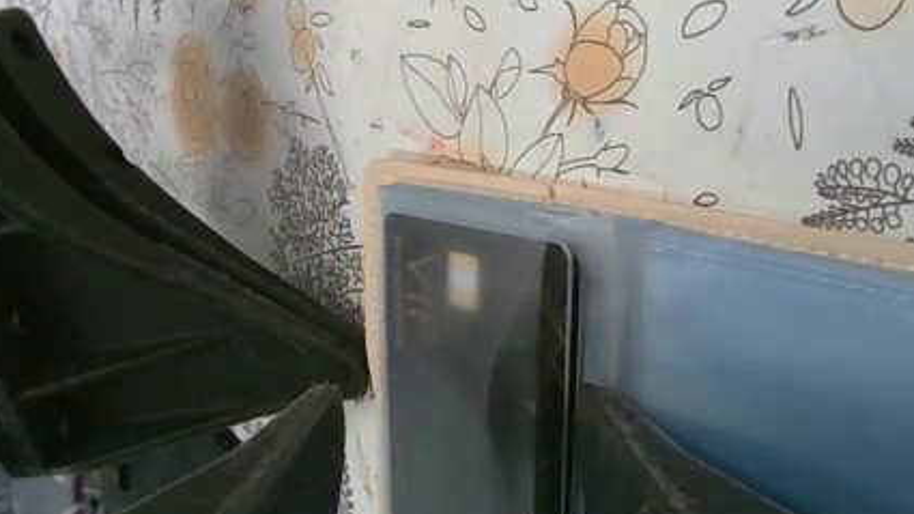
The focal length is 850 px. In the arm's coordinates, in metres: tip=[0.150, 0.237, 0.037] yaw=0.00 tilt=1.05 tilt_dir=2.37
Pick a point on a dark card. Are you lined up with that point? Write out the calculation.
Dark card: pixel (478, 418)
Where the gripper would land, going straight down: (525, 391)
Offset right in the image ~ -0.014 m
Offset up in the image ~ -0.010 m
Image right, in the arm's axes = (cos(yaw), sin(yaw)) = (cos(0.00), sin(0.00)) = (1.000, 0.000)
Image up, in the arm's axes = (-sin(yaw), cos(yaw)) = (0.000, 1.000)
Move = offset right * image right + offset up * image up = -0.014 * (1.000, 0.000) + (-0.010) * (0.000, 1.000) = (-0.014, -0.010) m
Goal = tip + move = (0.150, 0.237) + (-0.014, -0.010) = (0.136, 0.227) m
Length of the move = sqrt((-0.014)**2 + (-0.010)**2) = 0.017 m
Lined up (within 0.02 m)? 0.017 < 0.02, so yes
